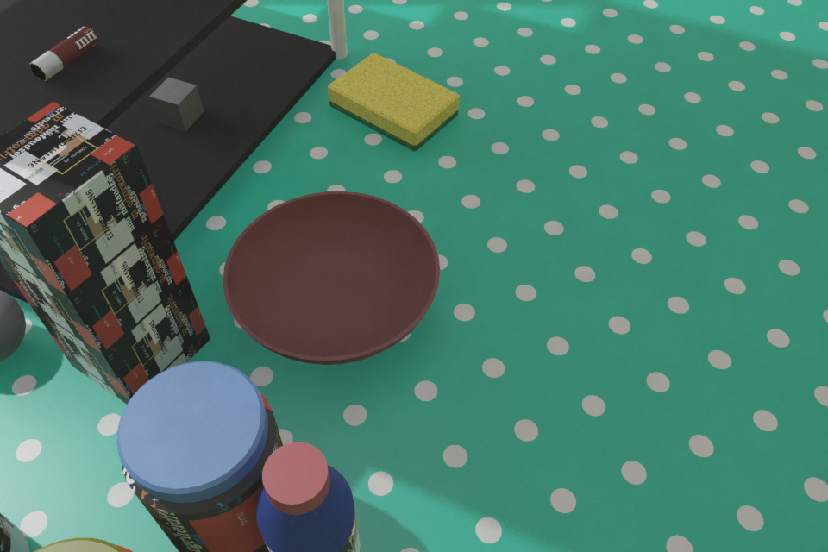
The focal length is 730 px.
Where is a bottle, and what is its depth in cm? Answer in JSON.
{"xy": [305, 504], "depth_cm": 32.8}
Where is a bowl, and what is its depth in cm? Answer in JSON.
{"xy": [331, 277], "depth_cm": 57.6}
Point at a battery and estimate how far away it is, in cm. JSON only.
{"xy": [64, 53], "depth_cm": 50.3}
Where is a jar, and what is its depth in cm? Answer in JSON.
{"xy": [199, 454], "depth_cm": 36.0}
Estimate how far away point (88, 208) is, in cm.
38.4
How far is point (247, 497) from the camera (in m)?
0.375
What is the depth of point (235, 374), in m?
0.388
